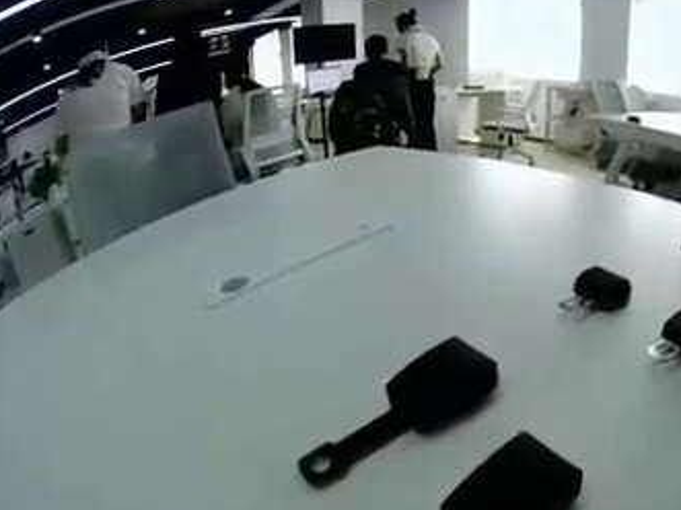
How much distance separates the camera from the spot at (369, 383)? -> About 33.4 centimetres.
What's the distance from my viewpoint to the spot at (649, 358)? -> About 28.7 centimetres.
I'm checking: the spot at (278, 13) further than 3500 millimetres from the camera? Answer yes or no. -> Yes.
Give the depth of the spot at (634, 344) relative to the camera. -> About 30.6 centimetres.
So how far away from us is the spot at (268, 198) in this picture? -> About 88.0 centimetres.
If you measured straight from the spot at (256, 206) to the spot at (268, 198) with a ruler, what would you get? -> About 4.3 centimetres.
